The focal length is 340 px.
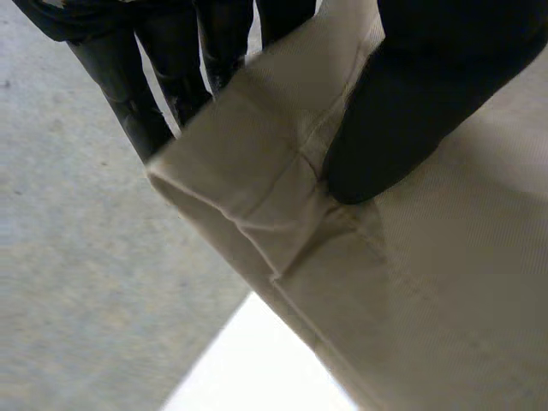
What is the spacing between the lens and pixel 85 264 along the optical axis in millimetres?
513

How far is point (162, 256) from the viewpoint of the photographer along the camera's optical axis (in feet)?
1.79

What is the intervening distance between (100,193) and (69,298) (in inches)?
6.55

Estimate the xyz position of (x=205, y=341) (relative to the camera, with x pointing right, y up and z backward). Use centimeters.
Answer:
(-11.6, -22.3, -56.1)

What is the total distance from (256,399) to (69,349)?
34.3cm

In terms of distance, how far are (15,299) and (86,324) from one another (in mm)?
104

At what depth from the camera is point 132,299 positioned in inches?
20.91

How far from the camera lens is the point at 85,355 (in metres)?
0.51

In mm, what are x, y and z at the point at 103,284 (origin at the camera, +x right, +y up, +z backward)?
(-267, -119, -520)

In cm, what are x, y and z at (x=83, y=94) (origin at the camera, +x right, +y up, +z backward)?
(-29.7, 17.7, -51.7)

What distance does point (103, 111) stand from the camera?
52.5cm

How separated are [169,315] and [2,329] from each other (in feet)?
0.76

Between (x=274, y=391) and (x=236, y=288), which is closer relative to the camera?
(x=274, y=391)

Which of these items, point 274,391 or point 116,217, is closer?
point 274,391

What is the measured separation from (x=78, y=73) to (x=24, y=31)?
0.09 meters

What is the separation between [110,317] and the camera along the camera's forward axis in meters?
0.52

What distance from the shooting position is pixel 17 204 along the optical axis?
0.49 m

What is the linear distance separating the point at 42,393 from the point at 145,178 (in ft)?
1.16

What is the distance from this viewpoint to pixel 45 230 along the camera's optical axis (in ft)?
1.64

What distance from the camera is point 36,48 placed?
0.50 m
